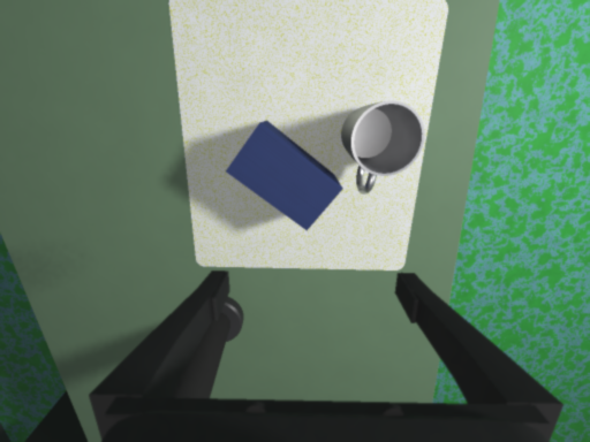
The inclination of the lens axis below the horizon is 70°.
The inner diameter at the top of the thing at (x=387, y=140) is 7.3 cm.
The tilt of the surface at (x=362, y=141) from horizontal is 0°.
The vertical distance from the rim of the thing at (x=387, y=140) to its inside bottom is 9.6 cm.
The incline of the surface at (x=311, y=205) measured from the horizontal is 0°.
